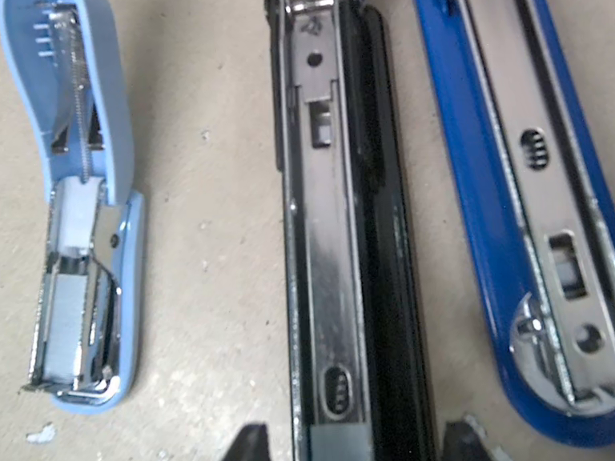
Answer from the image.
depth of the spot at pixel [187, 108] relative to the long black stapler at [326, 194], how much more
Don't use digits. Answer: two inches
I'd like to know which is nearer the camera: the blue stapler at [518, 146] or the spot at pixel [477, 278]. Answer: the blue stapler at [518, 146]
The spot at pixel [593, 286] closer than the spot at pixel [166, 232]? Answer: yes
